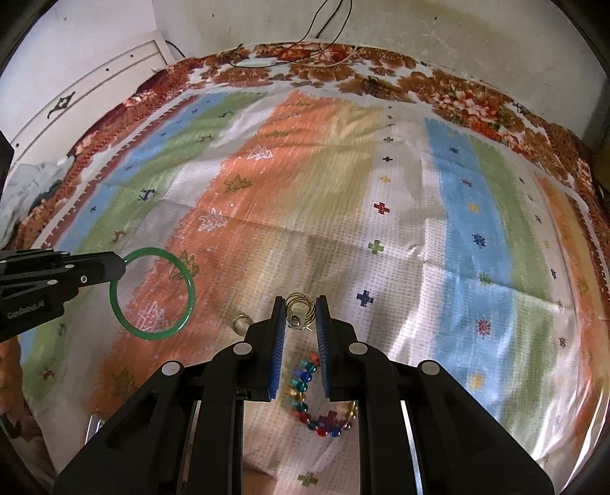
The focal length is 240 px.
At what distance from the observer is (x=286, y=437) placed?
0.144 metres

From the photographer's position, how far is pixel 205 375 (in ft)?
0.219

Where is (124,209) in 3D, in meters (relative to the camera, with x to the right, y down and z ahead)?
(-0.279, -0.061, 0.283)

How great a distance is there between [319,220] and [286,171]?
0.100 meters

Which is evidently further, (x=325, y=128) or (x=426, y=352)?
(x=325, y=128)

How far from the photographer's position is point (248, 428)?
14.7 centimetres

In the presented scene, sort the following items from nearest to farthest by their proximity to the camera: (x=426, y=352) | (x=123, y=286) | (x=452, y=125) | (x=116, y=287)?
(x=116, y=287)
(x=426, y=352)
(x=123, y=286)
(x=452, y=125)

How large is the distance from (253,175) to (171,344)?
238 mm

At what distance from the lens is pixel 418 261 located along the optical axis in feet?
0.739

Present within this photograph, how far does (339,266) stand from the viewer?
228 mm

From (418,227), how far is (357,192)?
0.087 meters

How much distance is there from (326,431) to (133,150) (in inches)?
23.44

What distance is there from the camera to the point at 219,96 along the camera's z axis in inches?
19.82

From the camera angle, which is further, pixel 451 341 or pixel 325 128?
pixel 325 128

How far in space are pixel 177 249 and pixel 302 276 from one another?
149mm

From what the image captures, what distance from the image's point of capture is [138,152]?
378 mm

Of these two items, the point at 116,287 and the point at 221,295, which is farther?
the point at 221,295

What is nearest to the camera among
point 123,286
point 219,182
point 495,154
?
point 123,286

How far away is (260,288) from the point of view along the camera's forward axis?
0.718ft

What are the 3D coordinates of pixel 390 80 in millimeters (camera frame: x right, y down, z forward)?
(250, -492, 519)

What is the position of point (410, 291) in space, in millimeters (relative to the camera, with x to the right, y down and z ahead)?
(104, 41, 210)

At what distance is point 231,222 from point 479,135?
23.27 inches

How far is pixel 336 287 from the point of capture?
0.217m
